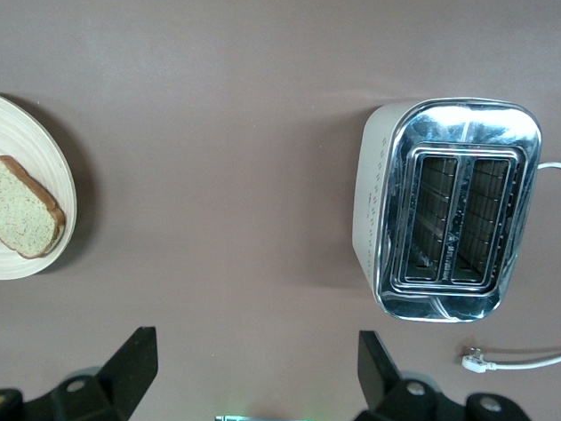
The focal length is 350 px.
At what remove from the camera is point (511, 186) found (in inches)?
13.72

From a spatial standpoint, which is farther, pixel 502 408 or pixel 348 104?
pixel 348 104

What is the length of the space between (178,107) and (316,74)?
21.0 centimetres

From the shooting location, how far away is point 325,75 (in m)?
0.494

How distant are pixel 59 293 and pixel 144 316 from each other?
15.5cm

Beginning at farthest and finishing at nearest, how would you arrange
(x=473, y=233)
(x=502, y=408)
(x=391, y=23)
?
(x=391, y=23) > (x=473, y=233) > (x=502, y=408)

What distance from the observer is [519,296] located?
577 mm

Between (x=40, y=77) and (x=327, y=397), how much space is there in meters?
0.725

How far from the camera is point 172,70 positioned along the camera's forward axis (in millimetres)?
499

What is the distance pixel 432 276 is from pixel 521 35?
366 millimetres

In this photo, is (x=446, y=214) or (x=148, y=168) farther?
(x=148, y=168)

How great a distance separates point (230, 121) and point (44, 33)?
0.290m

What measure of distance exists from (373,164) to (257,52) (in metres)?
0.236

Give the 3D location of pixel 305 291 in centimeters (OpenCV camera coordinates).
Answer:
(4.3, 14.0, 58.9)

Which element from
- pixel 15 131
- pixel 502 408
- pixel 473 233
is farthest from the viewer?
pixel 15 131

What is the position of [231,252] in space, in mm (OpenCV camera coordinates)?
(-81, 70, 574)

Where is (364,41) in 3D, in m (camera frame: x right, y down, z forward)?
(0.119, -0.238, 0.480)

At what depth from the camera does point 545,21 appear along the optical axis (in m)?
0.466

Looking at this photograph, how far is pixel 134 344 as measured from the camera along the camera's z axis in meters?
0.131

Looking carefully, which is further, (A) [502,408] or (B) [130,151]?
(B) [130,151]

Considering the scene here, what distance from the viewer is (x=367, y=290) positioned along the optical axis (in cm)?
58.5

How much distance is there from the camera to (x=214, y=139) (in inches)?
20.62

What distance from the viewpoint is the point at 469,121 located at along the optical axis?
1.082 ft
